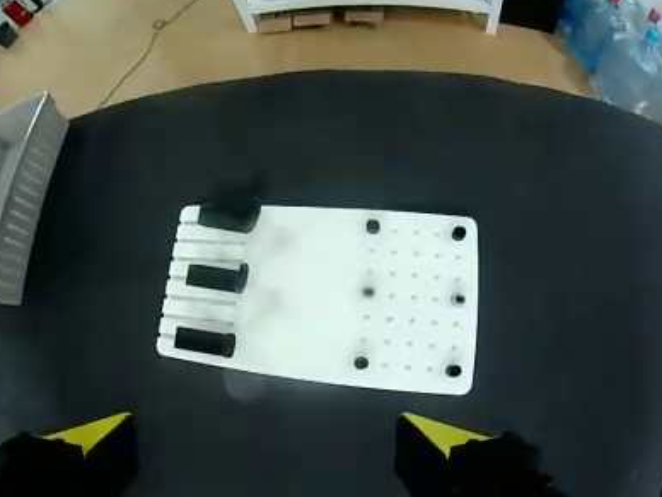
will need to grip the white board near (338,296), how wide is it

The white board near (338,296): about 16 centimetres.

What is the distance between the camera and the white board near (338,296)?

Maybe 31 centimetres.

